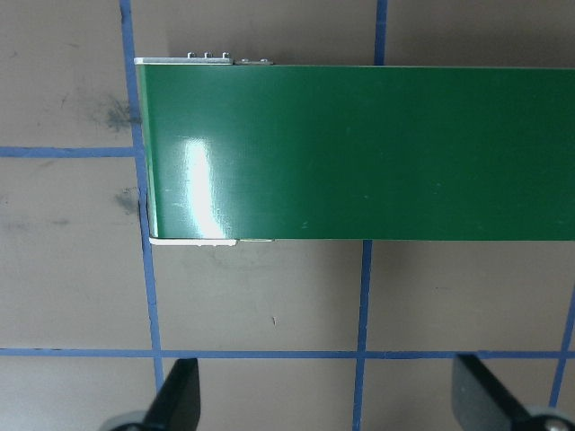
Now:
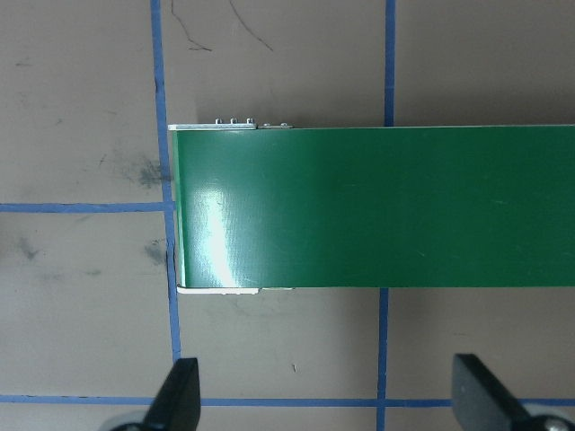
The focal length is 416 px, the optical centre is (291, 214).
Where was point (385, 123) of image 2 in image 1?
[376, 62]
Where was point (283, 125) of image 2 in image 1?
[263, 61]
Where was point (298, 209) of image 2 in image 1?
[280, 156]
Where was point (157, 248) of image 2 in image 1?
[128, 196]
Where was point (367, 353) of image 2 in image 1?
[348, 306]
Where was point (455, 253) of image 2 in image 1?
[443, 205]
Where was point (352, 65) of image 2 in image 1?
out of view
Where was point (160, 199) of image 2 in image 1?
[130, 144]
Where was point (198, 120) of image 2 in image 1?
[169, 55]
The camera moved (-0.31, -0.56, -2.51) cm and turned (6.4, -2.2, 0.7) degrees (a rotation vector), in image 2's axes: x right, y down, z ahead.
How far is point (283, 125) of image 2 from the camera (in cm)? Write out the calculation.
In image 1: (263, 61)
Lens distortion: small
Without the rotation = (263, 61) rotated by (-6.4, 2.2, -0.7) degrees = (278, 112)
Disparity in y = 112 - 125 = -13 px
Pixels from centre = 112 - 214 = -102 px
Depth = (focal length * move down - pixels from centre * move ahead) / disparity = (416 * (-0.56) - (-102) * (-2.51)) / (-13) = (-232.96 - 256.02) / (-13) = -488.98 / (-13) = 37.6 cm
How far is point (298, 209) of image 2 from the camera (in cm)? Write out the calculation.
In image 1: (280, 156)
Lens distortion: small
Without the rotation = (280, 156) rotated by (-6.4, 2.2, -0.7) degrees = (296, 203)
Disparity in y = 203 - 209 = -6 px, too small to triangulate
Depth ~ 38.9 cm
